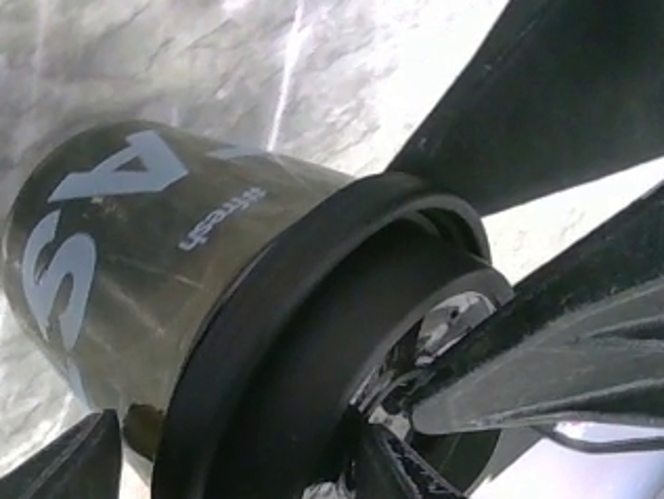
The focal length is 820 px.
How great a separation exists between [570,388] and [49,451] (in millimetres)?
92

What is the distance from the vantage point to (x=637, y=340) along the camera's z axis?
139 millimetres

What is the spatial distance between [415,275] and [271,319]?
0.085ft

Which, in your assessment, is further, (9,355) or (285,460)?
(9,355)

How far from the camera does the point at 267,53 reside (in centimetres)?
23.8

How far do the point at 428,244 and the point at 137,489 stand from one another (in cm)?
17.0

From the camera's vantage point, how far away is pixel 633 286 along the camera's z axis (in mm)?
125

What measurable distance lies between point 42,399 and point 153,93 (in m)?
0.090

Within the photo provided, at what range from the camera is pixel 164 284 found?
0.142 m

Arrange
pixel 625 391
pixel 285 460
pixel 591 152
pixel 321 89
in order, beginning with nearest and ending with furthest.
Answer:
pixel 285 460, pixel 625 391, pixel 591 152, pixel 321 89

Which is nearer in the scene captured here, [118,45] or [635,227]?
[635,227]

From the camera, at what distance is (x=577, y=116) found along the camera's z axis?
0.553 ft

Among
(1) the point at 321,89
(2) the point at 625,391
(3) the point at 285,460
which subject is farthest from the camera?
(1) the point at 321,89

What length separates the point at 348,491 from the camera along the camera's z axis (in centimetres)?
14.4

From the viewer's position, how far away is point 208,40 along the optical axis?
22.2 cm

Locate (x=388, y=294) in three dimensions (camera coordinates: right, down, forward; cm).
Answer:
(0.9, 0.7, 13.2)

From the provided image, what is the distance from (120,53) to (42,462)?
0.401 ft

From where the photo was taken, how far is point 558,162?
176 mm

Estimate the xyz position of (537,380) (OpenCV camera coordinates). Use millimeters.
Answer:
(36, 23, 147)

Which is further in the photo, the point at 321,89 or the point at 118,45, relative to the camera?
the point at 321,89

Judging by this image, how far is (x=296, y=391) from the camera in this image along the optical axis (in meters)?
0.125

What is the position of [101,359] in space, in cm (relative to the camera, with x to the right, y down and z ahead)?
(-4.3, 2.1, 15.0)

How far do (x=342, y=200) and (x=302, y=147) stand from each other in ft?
0.423
